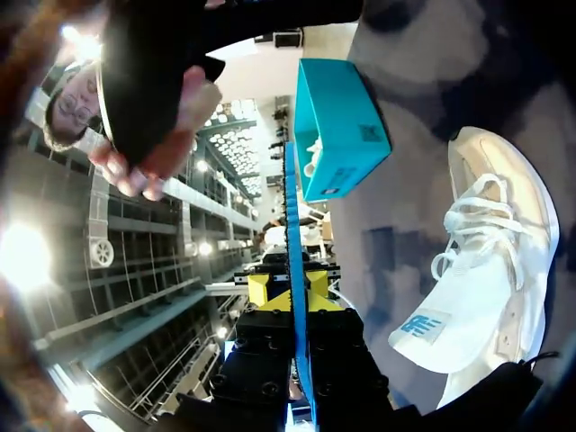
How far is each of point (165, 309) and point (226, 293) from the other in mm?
2833

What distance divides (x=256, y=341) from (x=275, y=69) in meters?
5.93

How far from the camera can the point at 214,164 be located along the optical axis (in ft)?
26.31

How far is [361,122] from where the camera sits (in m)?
0.32

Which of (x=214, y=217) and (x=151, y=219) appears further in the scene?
(x=214, y=217)

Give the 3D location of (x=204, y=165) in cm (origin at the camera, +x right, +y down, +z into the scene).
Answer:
(-426.0, -250.0, 740.4)

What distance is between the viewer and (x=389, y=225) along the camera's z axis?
0.38 meters

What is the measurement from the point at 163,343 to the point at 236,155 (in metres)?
8.13

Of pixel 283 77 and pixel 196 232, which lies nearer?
pixel 283 77

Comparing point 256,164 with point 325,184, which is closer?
point 325,184

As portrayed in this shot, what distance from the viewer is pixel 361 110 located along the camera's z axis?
325mm

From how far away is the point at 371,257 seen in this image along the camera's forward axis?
48.8 centimetres

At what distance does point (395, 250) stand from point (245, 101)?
25.548ft

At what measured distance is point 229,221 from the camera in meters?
8.41

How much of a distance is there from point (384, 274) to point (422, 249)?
16.5 cm

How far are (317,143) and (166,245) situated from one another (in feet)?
22.75

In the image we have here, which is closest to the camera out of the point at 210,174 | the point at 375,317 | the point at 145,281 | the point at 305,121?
the point at 375,317

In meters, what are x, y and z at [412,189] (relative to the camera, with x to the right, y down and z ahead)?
(0.193, -0.055, 0.282)

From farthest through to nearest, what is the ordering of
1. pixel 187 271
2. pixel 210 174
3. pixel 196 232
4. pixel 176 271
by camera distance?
pixel 210 174 → pixel 196 232 → pixel 187 271 → pixel 176 271

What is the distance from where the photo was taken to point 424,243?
0.870 ft

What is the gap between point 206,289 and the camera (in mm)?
6856

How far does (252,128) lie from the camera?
7111 mm

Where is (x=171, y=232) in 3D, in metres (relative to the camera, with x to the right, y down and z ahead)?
(-4.613, 0.404, 5.633)
